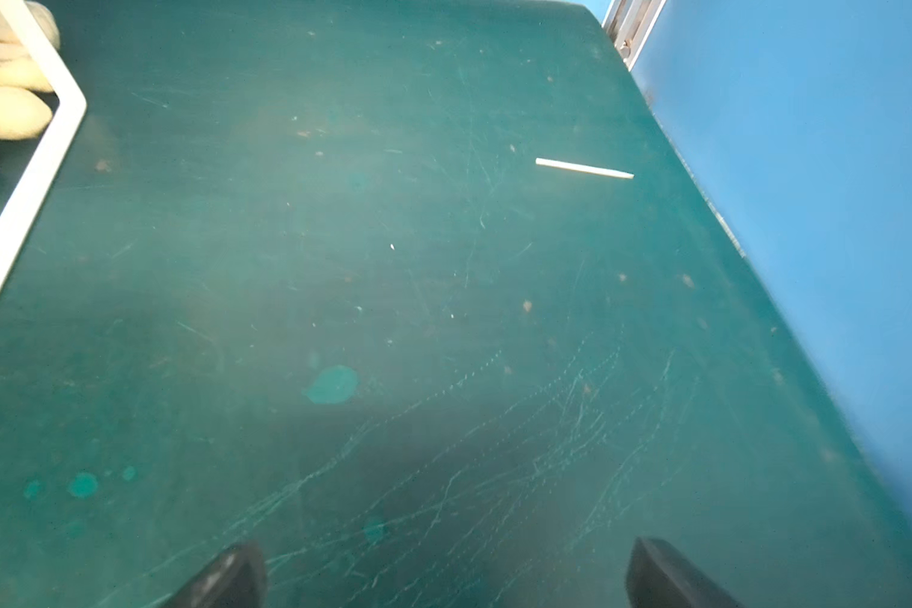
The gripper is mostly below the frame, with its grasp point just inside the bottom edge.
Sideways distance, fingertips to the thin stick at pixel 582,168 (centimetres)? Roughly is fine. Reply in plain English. Maybe 9 cm to the right.
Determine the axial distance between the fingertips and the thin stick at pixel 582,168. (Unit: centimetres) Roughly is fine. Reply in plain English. I'd say 21 cm.
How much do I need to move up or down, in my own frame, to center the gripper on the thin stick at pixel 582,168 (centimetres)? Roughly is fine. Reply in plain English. Approximately 7 cm up.
